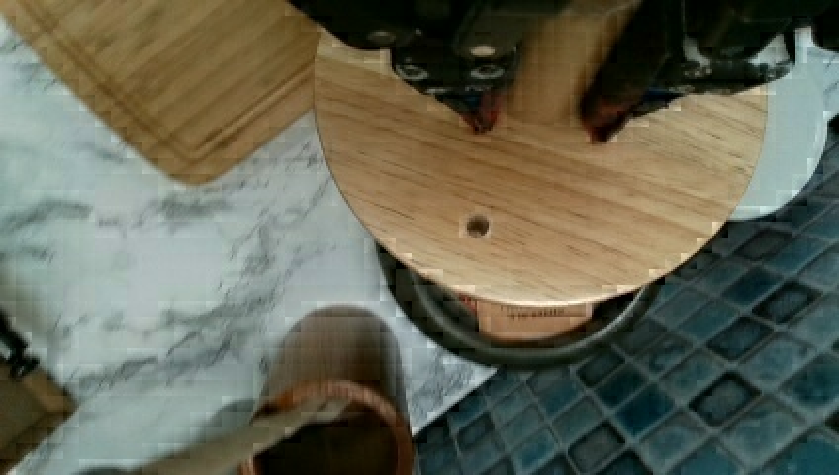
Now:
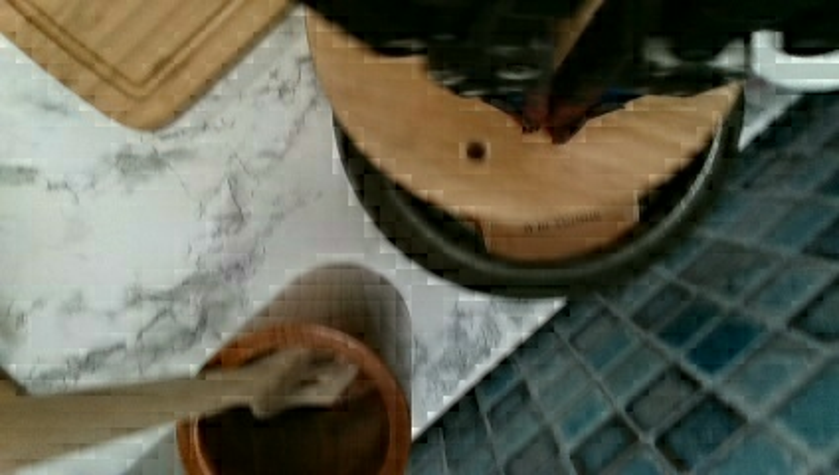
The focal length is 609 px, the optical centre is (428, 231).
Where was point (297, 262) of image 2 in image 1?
[310, 301]
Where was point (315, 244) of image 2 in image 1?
[326, 287]
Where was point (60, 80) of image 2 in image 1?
[124, 140]
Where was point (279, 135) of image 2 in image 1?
[305, 196]
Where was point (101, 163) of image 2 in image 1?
[149, 206]
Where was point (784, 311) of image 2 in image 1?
[688, 393]
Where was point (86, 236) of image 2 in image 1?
[130, 266]
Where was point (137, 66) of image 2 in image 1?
[192, 133]
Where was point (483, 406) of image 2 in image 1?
[453, 430]
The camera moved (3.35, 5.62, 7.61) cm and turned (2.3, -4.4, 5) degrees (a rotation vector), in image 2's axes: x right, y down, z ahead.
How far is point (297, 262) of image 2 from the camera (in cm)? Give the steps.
Match in image 1: (310, 301)
Lens distortion: small
Corrected for the turn = (310, 301) rotated by (-2.3, 4.4, -5) degrees = (365, 333)
Shift in y = 333 - 262 = 71 px
Pixels from centre = 333 - 231 = 102 px
Depth = (focal length * move down - pixels from centre * move ahead) / shift = (609 * 5.62 - 102 * 7.61) / 71 = (3422.58 - 776.22) / 71 = 2646.36 / 71 = 37.3 cm
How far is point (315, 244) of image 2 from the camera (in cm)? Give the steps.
Match in image 1: (326, 287)
Lens distortion: small
Corrected for the turn = (326, 287) rotated by (-2.3, 4.4, -5) degrees = (379, 318)
Shift in y = 318 - 244 = 74 px
Pixels from centre = 318 - 231 = 87 px
Depth = (focal length * move down - pixels from centre * move ahead) / shift = (609 * 5.62 - 87 * 7.61) / 74 = (3422.58 - 662.07) / 74 = 2760.51 / 74 = 37.3 cm
